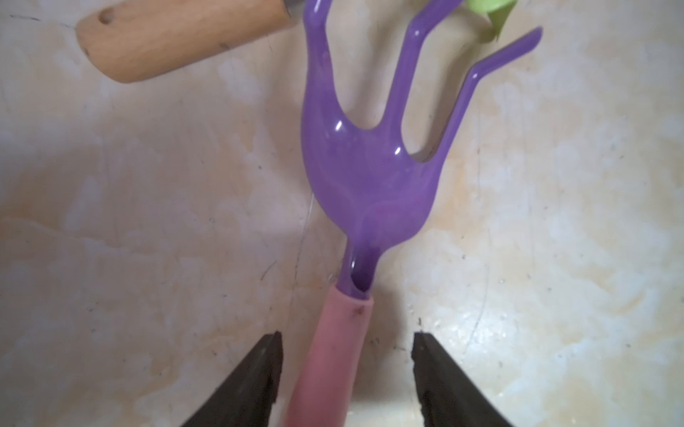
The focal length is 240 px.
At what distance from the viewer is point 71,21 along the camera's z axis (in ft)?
0.366

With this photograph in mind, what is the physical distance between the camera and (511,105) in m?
0.115

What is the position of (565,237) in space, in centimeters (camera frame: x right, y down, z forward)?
(10.3, 1.2, 11.3)

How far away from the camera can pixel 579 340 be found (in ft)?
0.365

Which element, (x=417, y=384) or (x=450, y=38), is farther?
(x=450, y=38)

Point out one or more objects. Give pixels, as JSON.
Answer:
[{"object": "purple rake", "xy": [369, 166]}]

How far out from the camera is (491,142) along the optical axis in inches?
4.48

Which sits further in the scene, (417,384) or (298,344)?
(298,344)

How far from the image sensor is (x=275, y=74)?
0.113 m

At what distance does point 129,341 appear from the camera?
10.7 cm

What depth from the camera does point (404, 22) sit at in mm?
114

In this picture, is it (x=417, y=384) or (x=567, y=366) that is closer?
(x=417, y=384)

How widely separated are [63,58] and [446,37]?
7.05 inches

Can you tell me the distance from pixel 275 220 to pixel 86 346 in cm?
9.8

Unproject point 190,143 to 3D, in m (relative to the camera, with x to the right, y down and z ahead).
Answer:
(-0.072, -0.029, 0.111)

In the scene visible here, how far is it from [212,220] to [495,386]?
14.8 centimetres

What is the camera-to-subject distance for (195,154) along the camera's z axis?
110mm

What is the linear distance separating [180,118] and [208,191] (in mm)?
34
